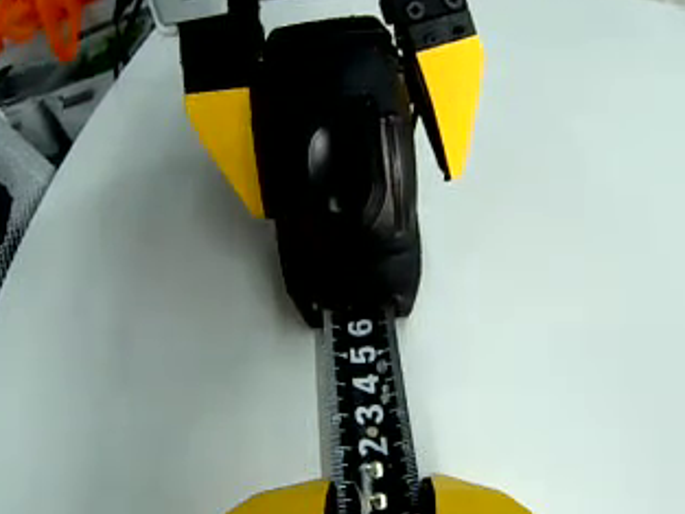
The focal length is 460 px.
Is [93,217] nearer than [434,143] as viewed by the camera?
No

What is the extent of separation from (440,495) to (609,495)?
66 mm

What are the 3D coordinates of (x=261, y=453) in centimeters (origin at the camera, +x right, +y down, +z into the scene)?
(-2.6, 6.2, 13.5)

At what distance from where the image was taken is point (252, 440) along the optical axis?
5.45 inches

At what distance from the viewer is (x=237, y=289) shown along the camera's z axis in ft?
0.583

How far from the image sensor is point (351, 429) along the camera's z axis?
0.409 ft

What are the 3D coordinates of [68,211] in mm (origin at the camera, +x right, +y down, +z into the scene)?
(-154, -25, 227)

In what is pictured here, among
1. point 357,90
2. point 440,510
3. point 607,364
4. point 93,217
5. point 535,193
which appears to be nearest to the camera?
point 440,510

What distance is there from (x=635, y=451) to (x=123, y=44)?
4.526 ft

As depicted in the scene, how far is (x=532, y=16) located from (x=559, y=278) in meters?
0.263

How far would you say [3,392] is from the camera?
0.156 metres

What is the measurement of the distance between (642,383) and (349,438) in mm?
101

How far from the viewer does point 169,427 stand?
0.143m

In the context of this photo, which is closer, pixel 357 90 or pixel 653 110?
pixel 357 90

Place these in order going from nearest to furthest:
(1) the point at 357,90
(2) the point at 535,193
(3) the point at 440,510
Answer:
1. (3) the point at 440,510
2. (1) the point at 357,90
3. (2) the point at 535,193

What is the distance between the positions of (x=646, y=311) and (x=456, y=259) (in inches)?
3.08

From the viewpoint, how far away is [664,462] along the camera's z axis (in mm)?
113

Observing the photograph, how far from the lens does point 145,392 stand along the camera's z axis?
0.152 meters

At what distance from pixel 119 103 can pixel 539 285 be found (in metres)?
0.306

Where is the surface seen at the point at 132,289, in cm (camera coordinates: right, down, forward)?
(-9.0, 1.4, 18.3)

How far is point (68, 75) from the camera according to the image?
1.186m

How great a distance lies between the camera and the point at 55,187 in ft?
0.815
